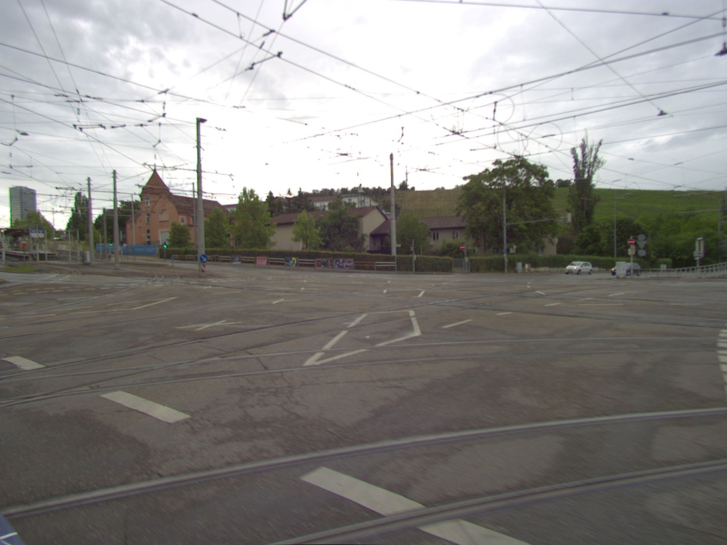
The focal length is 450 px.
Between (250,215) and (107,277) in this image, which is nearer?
(107,277)

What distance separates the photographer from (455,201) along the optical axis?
6812 centimetres

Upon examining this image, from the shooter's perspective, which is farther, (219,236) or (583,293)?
(219,236)

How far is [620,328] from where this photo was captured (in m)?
7.34

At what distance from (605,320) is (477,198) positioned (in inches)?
2258

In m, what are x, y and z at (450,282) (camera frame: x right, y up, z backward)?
(3.15, -0.35, -16.84)

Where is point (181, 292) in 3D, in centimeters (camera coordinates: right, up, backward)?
(-413, -45, -1000)

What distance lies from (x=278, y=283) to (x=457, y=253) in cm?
4859

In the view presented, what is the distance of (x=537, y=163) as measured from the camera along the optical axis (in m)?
61.9

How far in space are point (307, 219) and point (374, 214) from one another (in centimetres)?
2233

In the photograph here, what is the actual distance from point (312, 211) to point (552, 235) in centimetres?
3348

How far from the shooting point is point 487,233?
70.2 metres

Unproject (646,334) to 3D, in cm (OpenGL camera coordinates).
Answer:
(409, -87, -691)

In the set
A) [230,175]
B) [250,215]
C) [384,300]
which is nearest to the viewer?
[384,300]

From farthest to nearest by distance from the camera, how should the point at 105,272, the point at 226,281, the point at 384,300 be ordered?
1. the point at 105,272
2. the point at 226,281
3. the point at 384,300

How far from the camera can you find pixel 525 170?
220ft

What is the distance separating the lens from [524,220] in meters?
60.2

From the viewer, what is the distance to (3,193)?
189ft

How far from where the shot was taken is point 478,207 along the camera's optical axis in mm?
62913

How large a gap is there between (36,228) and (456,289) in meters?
72.5

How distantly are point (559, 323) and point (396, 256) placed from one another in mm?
40690

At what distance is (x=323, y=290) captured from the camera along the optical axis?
37.5 ft

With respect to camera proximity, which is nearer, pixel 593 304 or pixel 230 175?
pixel 593 304
